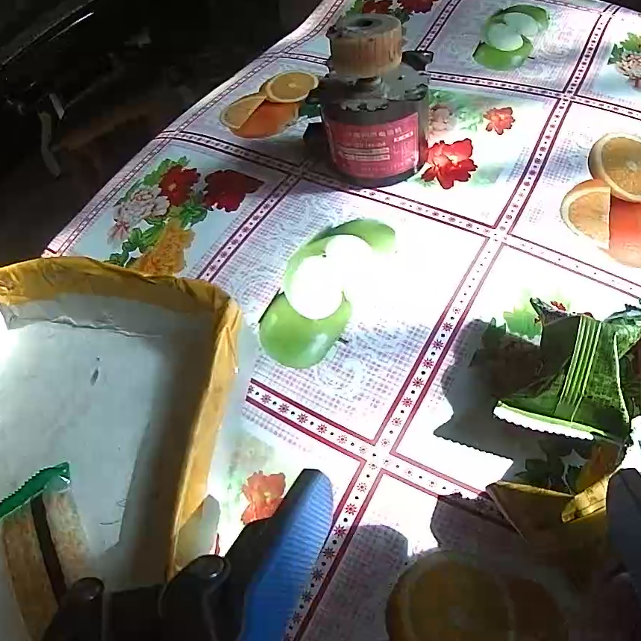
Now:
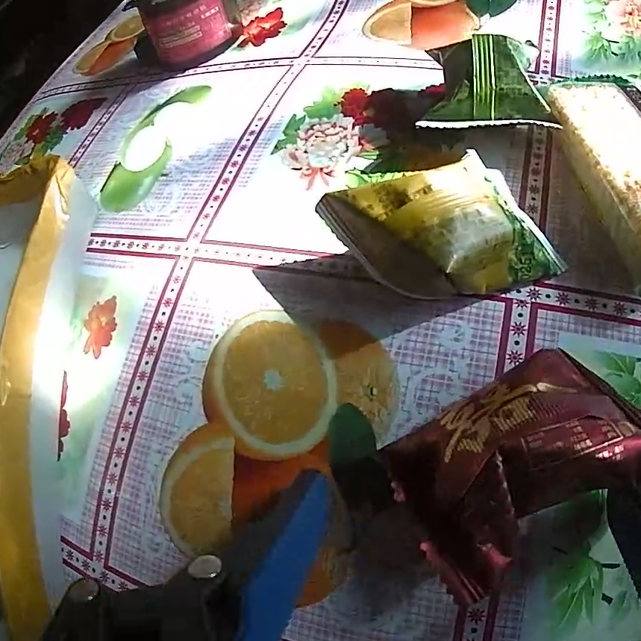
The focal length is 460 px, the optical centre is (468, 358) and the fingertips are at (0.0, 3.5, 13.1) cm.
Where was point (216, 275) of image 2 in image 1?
[408, 498]
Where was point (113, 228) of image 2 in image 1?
[279, 385]
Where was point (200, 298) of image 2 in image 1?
[389, 517]
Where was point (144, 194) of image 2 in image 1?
[318, 356]
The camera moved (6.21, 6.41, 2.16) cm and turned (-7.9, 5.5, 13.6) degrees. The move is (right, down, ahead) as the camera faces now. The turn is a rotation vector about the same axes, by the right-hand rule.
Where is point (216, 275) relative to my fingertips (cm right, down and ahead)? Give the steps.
Same point in image 1: (408, 498)
Lens distortion: too large to triangulate
Depth by eye ≈ 14.4 cm
Right of the camera ≈ -8.9 cm
Down from the camera ≈ -3.0 cm
From the fingertips = (right, down, depth) - fingertips = (-8.9, -3.0, 14.4) - (0.0, 3.5, 13.1) = (-8.9, -6.5, 1.3) cm
Between the fingers? no
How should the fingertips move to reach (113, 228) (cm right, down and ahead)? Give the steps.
Same point in image 1: (279, 385)
Lens distortion: too large to triangulate
Depth by eye ≈ 15.1 cm
Right of the camera ≈ -15.5 cm
Down from the camera ≈ -5.7 cm
From the fingertips = (right, down, depth) - fingertips = (-15.5, -5.7, 15.1) - (0.0, 3.5, 13.1) = (-15.5, -9.2, 2.0) cm
Between the fingers? no
